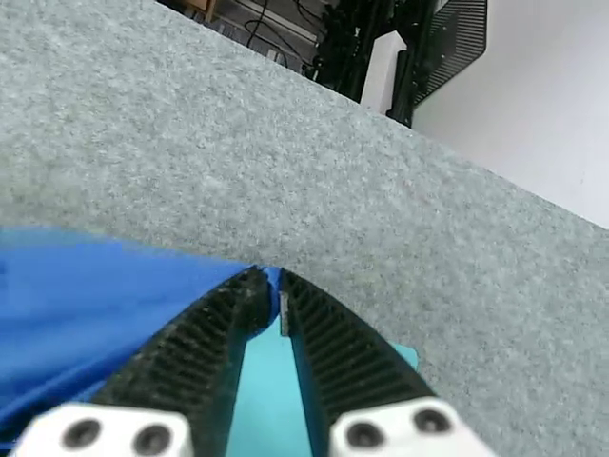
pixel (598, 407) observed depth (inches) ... 13.4
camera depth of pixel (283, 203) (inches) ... 11.7
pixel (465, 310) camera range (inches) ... 12.8
